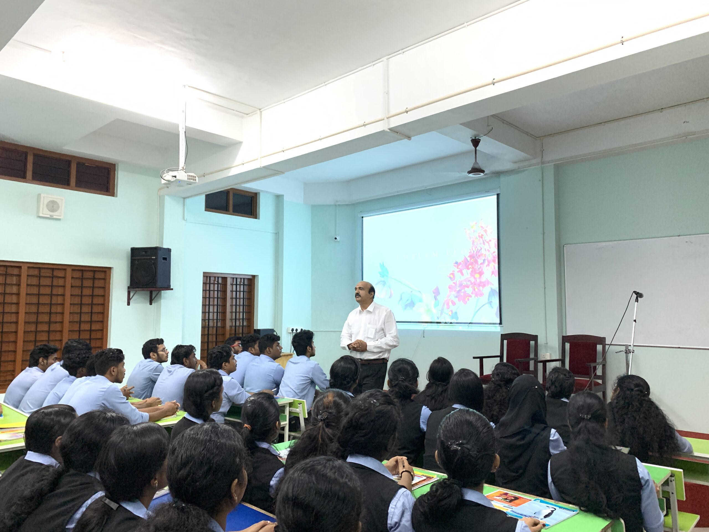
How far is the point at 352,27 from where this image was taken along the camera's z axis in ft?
13.3

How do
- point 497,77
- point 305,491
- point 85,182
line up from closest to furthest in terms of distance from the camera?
point 305,491, point 497,77, point 85,182

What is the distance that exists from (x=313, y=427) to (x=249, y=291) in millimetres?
6450

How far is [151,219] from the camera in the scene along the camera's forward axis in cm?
702

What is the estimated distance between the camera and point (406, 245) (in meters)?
8.15

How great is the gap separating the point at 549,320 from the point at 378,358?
9.71 feet

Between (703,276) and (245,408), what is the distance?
5.37 metres

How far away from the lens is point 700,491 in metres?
3.19

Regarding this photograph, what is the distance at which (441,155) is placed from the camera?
7.51m

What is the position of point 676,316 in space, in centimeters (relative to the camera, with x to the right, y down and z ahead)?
(356, 55, 562)

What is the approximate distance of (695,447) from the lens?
2.90m

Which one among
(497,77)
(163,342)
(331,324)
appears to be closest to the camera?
(497,77)

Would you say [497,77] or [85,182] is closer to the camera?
[497,77]

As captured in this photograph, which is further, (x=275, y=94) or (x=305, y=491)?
(x=275, y=94)

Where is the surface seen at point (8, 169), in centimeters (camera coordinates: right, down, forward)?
(-403, -112, 591)

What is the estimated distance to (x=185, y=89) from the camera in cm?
523

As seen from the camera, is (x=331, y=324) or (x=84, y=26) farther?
(x=331, y=324)

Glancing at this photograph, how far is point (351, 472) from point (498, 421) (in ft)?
7.70

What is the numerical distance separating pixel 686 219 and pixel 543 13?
3.41 meters

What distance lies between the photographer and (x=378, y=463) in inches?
70.5

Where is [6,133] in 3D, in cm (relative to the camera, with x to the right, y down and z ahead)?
(-388, -147, 567)

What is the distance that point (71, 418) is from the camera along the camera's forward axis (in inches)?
78.0

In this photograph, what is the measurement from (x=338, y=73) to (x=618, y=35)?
2.48m
